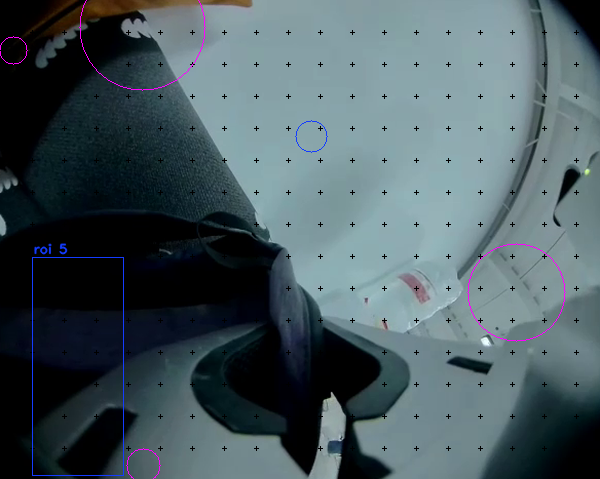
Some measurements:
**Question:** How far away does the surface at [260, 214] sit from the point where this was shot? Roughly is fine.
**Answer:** Roughly 0.35 m.

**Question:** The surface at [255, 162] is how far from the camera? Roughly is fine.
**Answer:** Roughly 0.28 m.

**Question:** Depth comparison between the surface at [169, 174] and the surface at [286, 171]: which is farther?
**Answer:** The surface at [286, 171].

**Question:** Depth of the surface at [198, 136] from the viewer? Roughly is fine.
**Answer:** Roughly 0.20 m.

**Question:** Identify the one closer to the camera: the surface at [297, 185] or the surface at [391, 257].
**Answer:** The surface at [297, 185].

